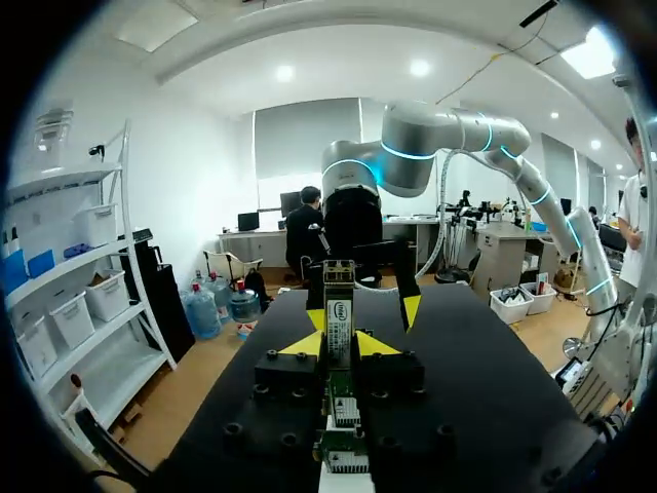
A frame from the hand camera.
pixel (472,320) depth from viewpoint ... 0.5 meters
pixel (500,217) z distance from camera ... 2.3 meters
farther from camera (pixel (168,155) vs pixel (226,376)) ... Pixel (168,155)
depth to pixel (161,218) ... 1.6 meters
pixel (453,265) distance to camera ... 2.4 meters
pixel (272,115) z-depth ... 2.7 meters
